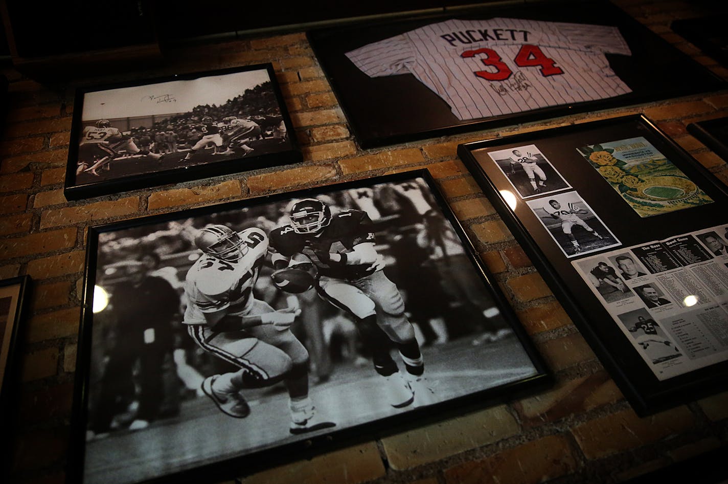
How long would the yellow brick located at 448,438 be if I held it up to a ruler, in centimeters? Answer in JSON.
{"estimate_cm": 19.9}
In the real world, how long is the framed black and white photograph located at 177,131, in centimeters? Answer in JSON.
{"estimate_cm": 45.8}
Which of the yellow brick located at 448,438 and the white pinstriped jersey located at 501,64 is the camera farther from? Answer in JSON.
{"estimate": "white pinstriped jersey"}
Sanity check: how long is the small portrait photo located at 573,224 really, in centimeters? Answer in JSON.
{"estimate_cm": 17.7}
